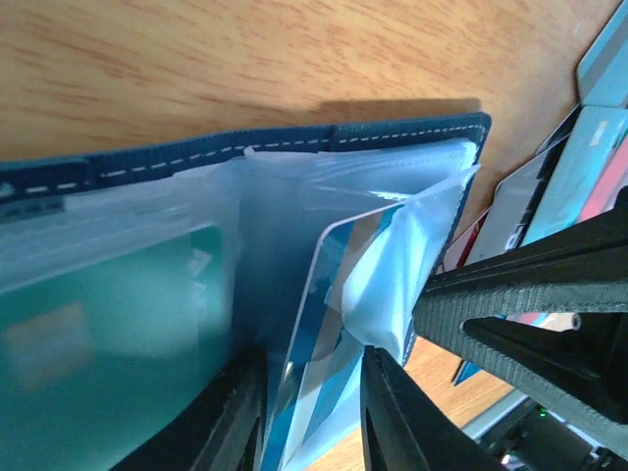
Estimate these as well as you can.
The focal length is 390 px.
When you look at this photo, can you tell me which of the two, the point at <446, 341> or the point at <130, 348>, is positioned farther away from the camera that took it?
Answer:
The point at <446, 341>.
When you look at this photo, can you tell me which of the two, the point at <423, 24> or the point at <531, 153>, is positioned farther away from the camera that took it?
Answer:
The point at <531, 153>.
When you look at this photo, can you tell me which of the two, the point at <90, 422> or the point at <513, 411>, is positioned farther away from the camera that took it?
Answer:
The point at <513, 411>.
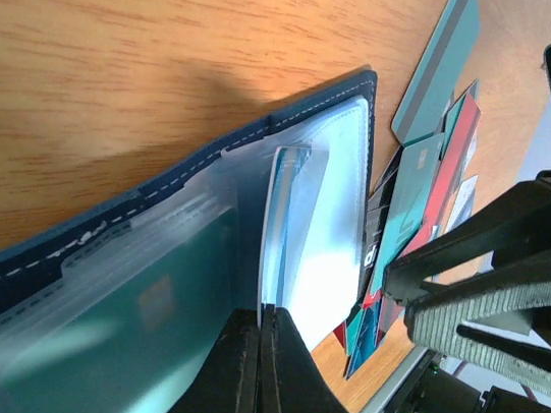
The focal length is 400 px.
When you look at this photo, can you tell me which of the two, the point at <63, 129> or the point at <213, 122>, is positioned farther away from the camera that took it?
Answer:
The point at <213, 122>.
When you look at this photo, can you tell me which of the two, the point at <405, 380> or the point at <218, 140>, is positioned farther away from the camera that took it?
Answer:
The point at <405, 380>.
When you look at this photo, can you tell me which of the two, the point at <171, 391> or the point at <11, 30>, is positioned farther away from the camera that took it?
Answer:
The point at <171, 391>.
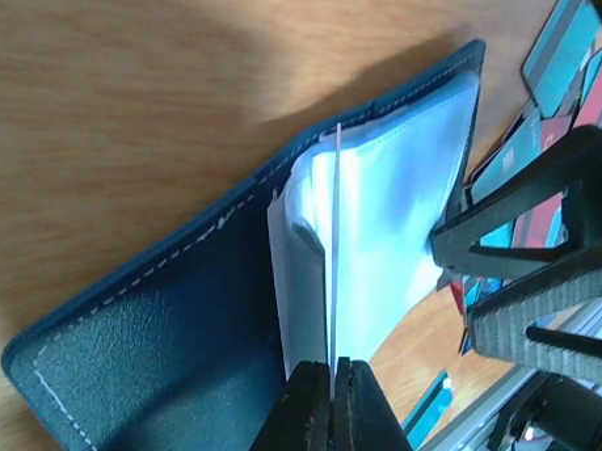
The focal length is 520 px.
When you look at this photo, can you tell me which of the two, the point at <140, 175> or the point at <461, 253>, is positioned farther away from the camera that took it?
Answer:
The point at <461, 253>.
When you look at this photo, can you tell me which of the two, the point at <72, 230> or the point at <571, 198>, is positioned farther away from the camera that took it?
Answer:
The point at <571, 198>.
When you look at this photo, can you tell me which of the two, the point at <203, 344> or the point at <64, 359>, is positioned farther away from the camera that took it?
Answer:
The point at <203, 344>.
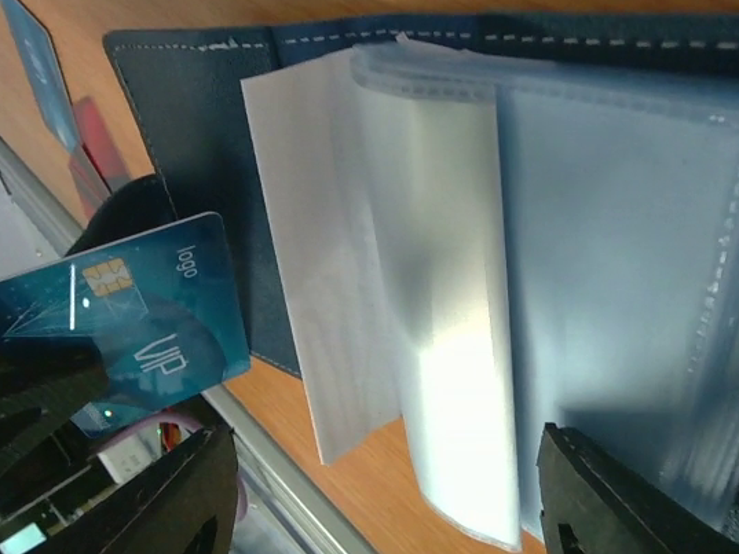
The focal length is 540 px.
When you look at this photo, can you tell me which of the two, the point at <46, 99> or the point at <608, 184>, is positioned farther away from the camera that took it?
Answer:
The point at <46, 99>.
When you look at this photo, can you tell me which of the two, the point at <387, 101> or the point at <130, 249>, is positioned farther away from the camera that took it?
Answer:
The point at <130, 249>.
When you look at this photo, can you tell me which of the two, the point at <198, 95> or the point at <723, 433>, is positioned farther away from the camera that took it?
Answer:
The point at <198, 95>.
